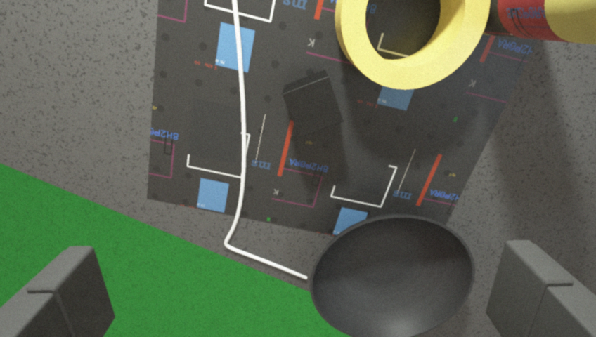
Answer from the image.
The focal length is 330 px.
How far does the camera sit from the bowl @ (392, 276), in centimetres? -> 41.7 cm
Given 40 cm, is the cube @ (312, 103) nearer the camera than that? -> yes
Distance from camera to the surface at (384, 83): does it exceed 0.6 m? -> no
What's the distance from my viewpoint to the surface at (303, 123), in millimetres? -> 296 mm
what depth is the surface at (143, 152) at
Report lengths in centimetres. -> 35.3 cm
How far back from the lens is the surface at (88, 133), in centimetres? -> 34.5 cm
